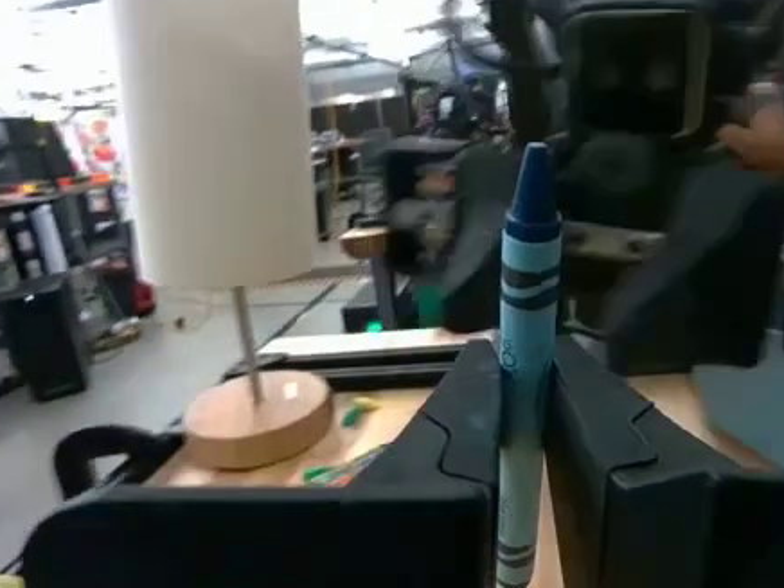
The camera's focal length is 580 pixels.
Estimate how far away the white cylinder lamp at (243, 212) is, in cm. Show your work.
Actual size ≈ 14.8 cm
Opposite edges: (135, 223), (314, 206)
Size in pixels = √((314 - 135)² + (223 - 206)²) = 180 px
Depth = focal length · actual size / size in pixels = 580 · 14.8 / 180 = 47.7 cm
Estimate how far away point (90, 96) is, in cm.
518.9
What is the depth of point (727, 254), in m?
0.164
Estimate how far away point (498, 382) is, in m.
0.087
